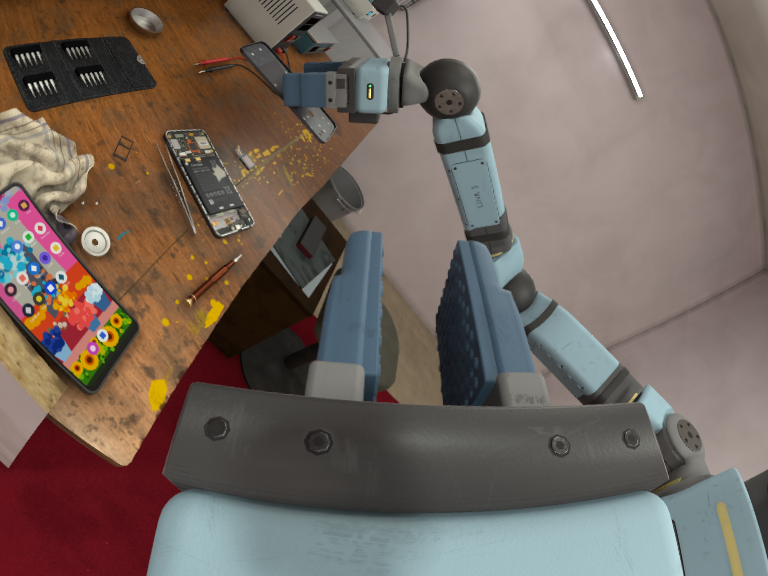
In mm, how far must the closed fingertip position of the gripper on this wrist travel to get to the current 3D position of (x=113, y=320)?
259

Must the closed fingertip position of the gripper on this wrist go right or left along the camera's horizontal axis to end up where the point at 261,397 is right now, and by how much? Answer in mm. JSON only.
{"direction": "left", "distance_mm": 31}

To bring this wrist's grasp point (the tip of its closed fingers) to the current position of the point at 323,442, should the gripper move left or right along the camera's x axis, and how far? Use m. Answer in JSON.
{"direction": "left", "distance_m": 0.019}

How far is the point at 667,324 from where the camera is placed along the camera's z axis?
2.32 m

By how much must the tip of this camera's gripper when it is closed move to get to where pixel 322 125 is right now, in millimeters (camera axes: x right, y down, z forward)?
(-87, -204, 327)

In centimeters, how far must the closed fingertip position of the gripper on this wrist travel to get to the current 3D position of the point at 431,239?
221.9

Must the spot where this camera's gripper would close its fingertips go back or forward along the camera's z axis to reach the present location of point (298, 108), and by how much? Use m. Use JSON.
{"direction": "forward", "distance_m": 0.291}

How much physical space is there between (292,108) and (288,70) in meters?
0.09

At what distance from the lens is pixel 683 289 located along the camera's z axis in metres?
2.18

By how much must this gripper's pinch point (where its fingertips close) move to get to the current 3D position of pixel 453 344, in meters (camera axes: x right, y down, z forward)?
(0.011, 0.019, -0.021)

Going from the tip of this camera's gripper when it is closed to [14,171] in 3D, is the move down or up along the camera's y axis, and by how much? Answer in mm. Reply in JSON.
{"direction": "up", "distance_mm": 90}

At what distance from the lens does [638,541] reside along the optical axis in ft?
0.15

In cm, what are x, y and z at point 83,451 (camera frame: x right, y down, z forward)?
(-74.3, 40.4, 69.4)

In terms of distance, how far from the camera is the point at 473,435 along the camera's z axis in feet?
0.21

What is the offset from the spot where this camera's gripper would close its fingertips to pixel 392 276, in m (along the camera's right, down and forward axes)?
(0.046, -0.072, 2.381)

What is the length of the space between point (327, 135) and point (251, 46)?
0.500ft

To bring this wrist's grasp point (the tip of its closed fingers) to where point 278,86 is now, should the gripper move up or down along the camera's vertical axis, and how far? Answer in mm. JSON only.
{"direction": "up", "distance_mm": 235}

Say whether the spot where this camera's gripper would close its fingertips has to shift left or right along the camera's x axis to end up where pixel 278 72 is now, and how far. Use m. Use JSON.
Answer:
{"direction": "left", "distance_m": 0.141}

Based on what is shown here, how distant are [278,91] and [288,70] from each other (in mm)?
78

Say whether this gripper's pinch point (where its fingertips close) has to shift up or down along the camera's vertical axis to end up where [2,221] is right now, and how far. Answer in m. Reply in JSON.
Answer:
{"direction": "up", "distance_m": 0.046}
